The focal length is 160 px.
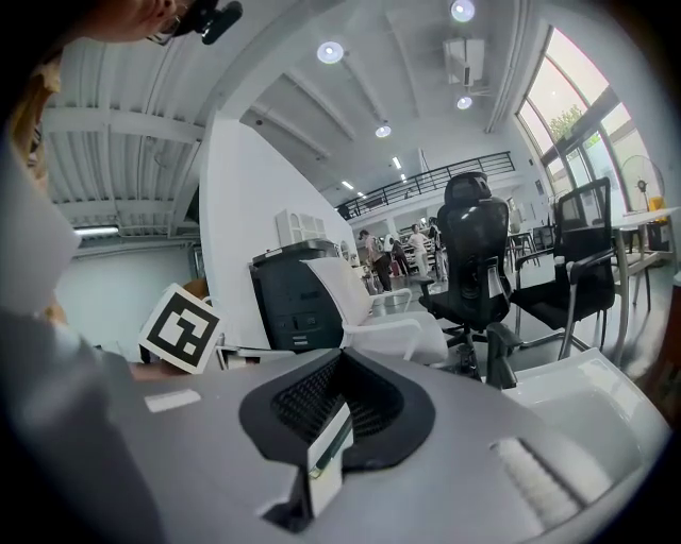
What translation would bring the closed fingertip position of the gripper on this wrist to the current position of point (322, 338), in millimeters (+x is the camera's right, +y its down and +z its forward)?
(-106, 367, 812)

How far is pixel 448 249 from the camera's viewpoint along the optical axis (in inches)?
27.87

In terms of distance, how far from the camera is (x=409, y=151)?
4655 millimetres

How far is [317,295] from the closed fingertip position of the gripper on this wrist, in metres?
0.832

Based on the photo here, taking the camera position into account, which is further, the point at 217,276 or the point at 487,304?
the point at 217,276

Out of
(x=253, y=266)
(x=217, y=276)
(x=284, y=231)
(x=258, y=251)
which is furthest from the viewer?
(x=284, y=231)

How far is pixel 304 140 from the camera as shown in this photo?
447.6cm

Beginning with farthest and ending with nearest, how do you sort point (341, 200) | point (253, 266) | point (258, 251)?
point (341, 200) > point (258, 251) > point (253, 266)

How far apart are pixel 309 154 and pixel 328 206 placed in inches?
123.79

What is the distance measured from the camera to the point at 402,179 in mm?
5461

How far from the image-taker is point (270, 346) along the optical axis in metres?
1.001

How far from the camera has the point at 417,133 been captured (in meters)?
4.068

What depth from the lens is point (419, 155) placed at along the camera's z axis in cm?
462.5

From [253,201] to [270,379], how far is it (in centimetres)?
246.7

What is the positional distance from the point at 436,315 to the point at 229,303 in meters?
1.267

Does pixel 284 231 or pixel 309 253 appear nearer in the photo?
pixel 309 253

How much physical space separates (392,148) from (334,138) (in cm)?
203.3

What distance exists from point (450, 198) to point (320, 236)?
8.253ft

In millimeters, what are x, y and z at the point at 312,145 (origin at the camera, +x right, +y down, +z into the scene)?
(-1019, -4326, 4681)

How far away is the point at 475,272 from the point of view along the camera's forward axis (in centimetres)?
70.4

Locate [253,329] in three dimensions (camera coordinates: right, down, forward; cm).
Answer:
(-56.8, 39.3, 92.1)

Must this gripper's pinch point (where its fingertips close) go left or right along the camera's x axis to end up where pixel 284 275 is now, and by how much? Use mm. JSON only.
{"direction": "left", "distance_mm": 345}

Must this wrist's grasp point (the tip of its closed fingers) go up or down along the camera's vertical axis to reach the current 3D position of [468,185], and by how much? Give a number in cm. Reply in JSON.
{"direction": "up", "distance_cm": 47.2}

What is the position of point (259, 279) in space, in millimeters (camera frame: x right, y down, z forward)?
(-580, 76, 1047)

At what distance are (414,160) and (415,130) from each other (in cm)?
108.8

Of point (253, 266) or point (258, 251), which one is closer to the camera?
point (253, 266)

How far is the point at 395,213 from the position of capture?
17.740ft
